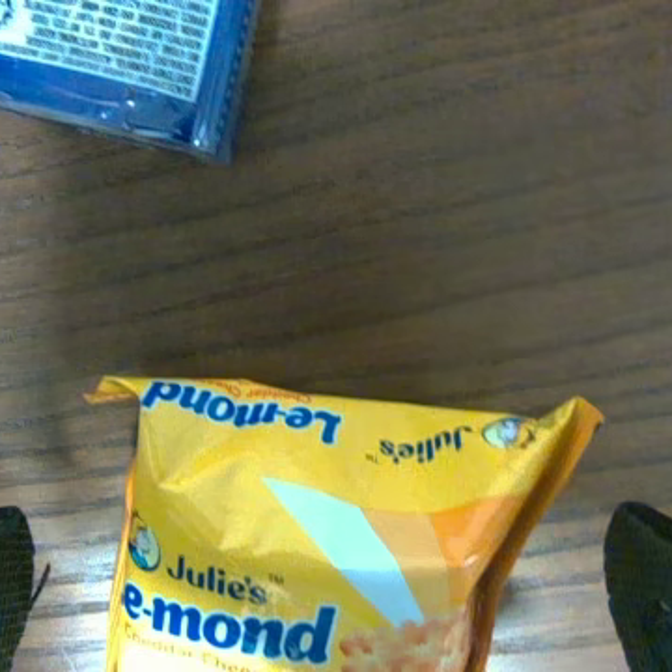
Suppose a robot drags the blue box at column 126, row 68 a little to the right. Relative to the image, is that away from the centre or toward the centre? toward the centre
Which side of the photo is the blue box at column 126, row 68 on, left or right? left
